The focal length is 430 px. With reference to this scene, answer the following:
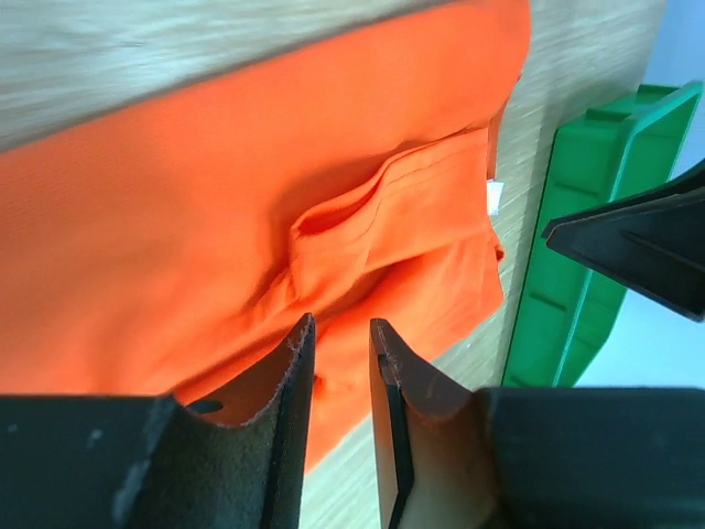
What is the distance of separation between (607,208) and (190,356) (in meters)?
0.24

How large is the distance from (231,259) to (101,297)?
0.159 feet

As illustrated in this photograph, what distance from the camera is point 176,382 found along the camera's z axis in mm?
173

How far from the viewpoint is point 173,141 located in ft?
0.47

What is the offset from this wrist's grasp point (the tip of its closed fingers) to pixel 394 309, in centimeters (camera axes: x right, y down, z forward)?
(2.7, 0.6, 9.6)

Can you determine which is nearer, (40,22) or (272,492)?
(272,492)

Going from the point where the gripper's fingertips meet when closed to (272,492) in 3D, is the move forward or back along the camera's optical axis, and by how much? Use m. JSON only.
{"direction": "back", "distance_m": 0.085}

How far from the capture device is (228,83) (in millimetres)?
148

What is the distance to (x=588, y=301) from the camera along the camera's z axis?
2.148 ft

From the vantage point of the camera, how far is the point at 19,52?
10.9 cm

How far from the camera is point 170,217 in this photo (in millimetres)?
151

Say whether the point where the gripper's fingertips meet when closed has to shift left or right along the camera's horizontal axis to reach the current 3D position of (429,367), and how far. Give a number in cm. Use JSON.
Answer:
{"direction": "right", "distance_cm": 2.0}

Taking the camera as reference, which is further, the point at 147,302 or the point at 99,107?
the point at 147,302

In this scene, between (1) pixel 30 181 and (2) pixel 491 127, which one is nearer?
(1) pixel 30 181

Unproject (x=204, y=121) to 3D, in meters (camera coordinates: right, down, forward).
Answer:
(-0.051, -0.050, 0.147)

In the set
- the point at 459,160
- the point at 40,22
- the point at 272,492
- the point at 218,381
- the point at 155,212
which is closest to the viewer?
the point at 272,492

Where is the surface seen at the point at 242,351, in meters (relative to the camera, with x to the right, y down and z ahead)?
(-0.049, 0.037, 0.192)

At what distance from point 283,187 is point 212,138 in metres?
0.04

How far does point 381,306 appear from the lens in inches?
9.48

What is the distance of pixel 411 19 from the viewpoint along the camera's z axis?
7.57 inches

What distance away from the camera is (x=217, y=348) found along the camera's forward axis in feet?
0.60

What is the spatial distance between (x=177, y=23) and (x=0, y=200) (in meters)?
0.07

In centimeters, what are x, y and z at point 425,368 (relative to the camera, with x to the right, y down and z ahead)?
(1.6, 2.2, 9.5)

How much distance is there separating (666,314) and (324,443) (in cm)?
64.6

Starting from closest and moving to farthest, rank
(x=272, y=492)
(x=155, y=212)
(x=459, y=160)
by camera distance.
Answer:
(x=272, y=492)
(x=155, y=212)
(x=459, y=160)

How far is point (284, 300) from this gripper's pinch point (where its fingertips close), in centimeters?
4.9

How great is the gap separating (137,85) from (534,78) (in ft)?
0.93
